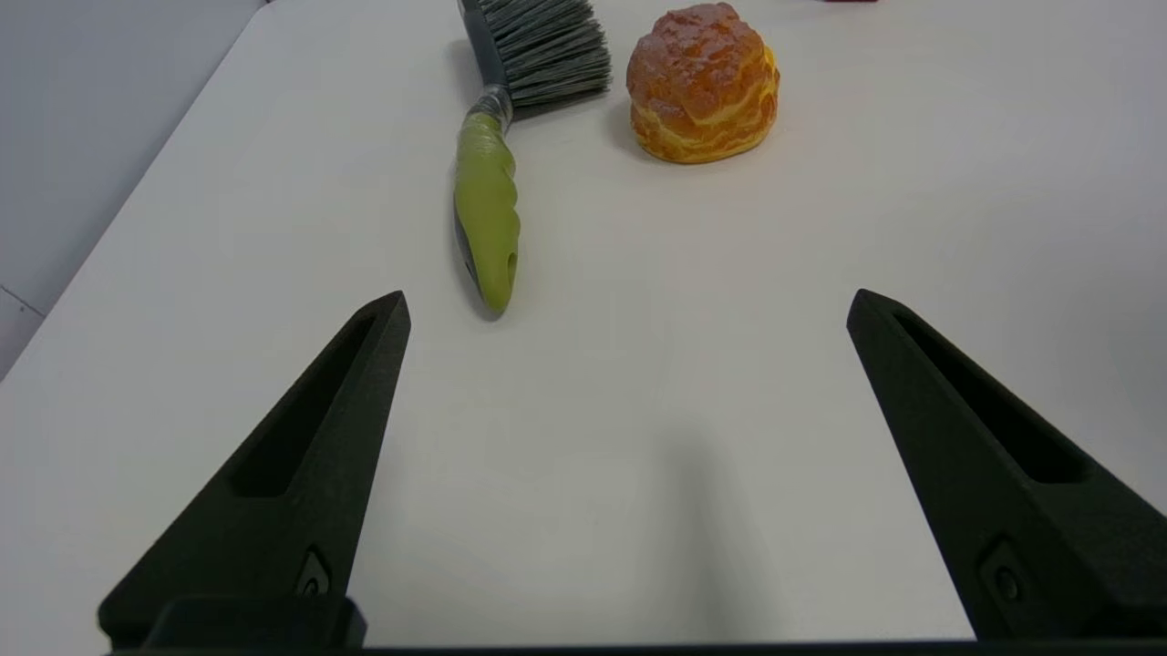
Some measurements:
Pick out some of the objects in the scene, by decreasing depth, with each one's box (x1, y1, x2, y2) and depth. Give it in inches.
green handled brush: [454, 0, 611, 313], 12.8 in
brown bread bun: [626, 3, 780, 163], 10.2 in

